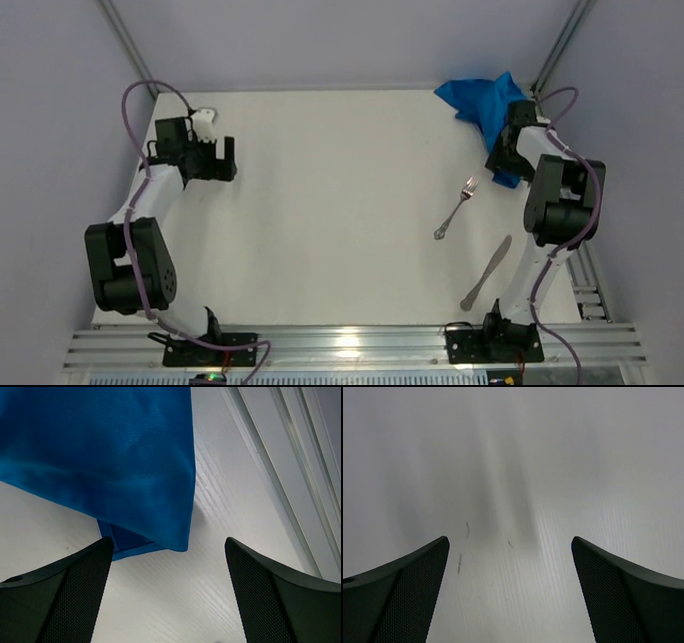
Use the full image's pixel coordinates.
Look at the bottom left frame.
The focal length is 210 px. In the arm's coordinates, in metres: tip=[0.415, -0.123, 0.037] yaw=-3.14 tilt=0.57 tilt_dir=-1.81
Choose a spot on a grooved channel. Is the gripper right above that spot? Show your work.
Grooved channel: at (282, 456)
Going straight down, the gripper lands at: (164, 531)
Gap right in the picture ≈ 0.097 m
Gap up in the picture ≈ 0.057 m
Picture right, in the arm's axes = (cos(yaw), sin(yaw)) = (cos(-3.14), sin(-3.14)) = (-1.000, -0.002)
Picture up, in the arm's axes = (-sin(yaw), cos(yaw)) = (0.002, -1.000)
Move = gap right × picture right + gap up × picture up = 0.097 × (-1.000, -0.002) + 0.057 × (0.002, -1.000) = (-0.097, -0.057) m
Target = tip + move = (0.415, -0.123) + (-0.097, -0.057) = (0.318, -0.180) m
Length of the move = √((-0.097)² + (-0.057)²) = 0.113 m
Lined up (within 0.02 m)? 0.113 ≥ 0.02, so no
